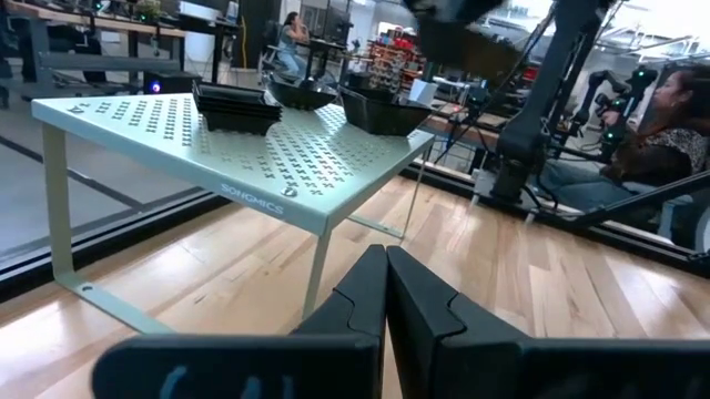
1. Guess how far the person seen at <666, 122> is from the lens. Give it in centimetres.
Roughly 141.6 cm.
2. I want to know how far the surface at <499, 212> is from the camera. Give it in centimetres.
Approximately 68.7 cm.
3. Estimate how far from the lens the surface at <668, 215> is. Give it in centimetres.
Somewhere near 148.9 cm.
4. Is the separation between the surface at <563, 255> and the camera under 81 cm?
Yes.
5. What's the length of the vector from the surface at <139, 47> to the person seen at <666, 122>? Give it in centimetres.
It's about 343.5 cm.
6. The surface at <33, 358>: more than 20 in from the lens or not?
No.
